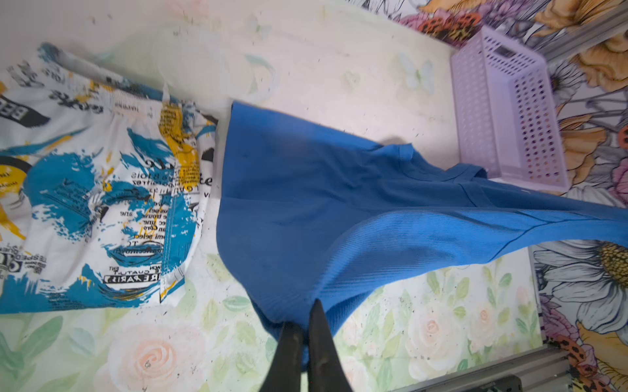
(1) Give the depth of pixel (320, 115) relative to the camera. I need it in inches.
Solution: 15.9
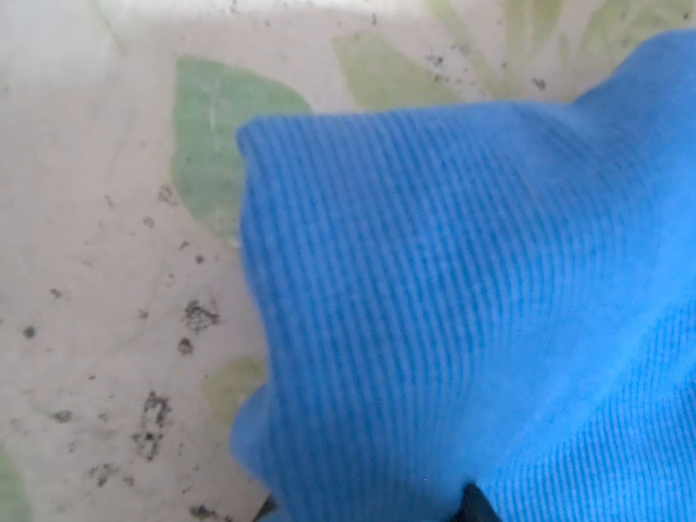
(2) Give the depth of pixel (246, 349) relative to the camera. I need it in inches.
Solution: 3.6
